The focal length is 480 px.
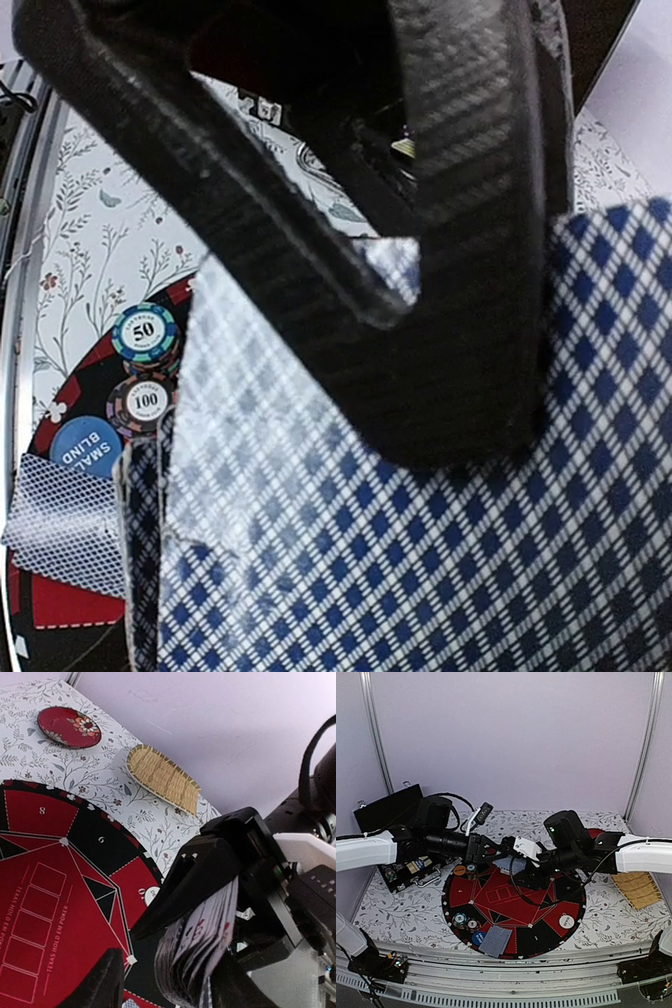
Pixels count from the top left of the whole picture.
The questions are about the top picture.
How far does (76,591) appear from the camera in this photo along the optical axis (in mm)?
217

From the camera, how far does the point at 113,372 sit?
285 mm

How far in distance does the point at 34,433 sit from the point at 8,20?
52.0cm

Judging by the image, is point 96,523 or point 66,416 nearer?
point 96,523

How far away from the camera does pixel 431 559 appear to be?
0.051m

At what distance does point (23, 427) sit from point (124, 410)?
0.078 meters

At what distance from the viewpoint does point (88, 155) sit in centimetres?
37.9

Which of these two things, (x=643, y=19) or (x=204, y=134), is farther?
(x=643, y=19)

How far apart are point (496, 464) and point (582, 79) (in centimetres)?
54.0

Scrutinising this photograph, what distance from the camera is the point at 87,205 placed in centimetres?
35.1

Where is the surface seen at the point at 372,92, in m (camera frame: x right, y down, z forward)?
(0.007, -0.046, 0.082)

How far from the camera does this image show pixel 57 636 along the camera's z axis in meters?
0.201

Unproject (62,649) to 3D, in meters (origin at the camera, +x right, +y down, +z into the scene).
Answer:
(-0.152, 0.179, 0.198)

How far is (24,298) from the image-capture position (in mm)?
308

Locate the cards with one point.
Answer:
(444, 532)

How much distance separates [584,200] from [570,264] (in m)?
0.517

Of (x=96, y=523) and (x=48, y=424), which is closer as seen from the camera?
(x=96, y=523)

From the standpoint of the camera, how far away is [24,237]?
0.338 m
